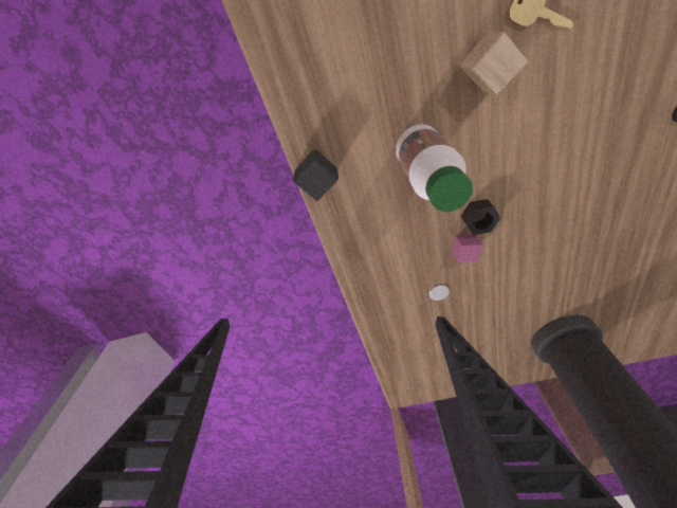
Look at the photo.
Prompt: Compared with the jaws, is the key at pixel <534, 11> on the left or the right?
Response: It's right for the key at pixel <534, 11>.

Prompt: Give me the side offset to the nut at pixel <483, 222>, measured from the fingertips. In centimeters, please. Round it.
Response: Should be 16 centimeters to the right.

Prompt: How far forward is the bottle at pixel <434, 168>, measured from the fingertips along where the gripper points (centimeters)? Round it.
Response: Approximately 13 centimeters.

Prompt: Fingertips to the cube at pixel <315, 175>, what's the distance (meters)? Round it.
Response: Around 0.19 meters to the cube at pixel <315, 175>.

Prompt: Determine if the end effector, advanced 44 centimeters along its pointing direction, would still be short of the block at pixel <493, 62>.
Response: no

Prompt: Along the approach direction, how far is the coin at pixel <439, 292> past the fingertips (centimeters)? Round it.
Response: It's 22 centimeters.

